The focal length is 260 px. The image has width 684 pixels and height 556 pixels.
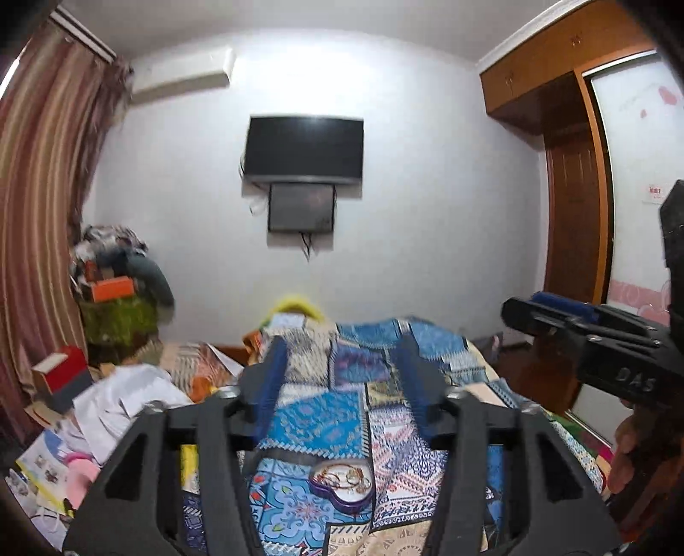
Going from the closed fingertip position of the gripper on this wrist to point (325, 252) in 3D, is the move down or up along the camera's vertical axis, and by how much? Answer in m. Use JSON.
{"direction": "up", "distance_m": 0.184}

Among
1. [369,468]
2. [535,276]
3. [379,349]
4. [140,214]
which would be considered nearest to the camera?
[369,468]

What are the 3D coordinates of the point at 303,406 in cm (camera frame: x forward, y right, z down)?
(51.1, -8.4, 28.1)

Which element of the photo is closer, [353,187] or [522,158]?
[353,187]

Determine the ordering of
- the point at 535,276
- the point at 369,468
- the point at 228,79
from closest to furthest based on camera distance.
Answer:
the point at 369,468 < the point at 228,79 < the point at 535,276

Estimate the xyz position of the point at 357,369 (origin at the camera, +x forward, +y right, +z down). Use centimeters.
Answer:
(82.2, 4.8, 30.7)

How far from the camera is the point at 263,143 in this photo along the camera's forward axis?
1417mm

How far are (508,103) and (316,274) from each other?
191.5cm

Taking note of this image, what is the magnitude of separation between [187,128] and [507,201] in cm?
247.3

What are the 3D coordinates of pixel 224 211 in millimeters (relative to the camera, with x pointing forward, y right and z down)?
(1517, -753, -406)

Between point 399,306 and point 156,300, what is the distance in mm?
1697

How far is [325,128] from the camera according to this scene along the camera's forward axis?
1.454m

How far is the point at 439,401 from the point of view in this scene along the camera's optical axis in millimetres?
79

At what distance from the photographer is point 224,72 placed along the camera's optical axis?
1231 millimetres

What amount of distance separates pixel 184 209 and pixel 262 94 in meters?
0.937

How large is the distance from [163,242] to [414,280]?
5.730 ft

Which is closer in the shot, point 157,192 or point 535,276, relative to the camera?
point 157,192

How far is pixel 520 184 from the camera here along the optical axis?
5.762ft

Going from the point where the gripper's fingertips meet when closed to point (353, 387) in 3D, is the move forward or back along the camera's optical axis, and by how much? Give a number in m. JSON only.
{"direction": "forward", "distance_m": 0.525}

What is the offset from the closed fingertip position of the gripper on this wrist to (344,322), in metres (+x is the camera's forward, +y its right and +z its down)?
(1.607, 0.013, 0.277)

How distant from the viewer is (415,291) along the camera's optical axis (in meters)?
1.767

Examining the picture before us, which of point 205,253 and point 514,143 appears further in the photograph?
point 514,143

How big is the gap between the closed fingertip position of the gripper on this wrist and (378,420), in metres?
0.443

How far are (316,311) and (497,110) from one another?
6.866 feet

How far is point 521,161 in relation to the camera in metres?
1.734

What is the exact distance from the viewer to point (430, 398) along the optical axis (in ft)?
0.263

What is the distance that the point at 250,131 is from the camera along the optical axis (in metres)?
1.392
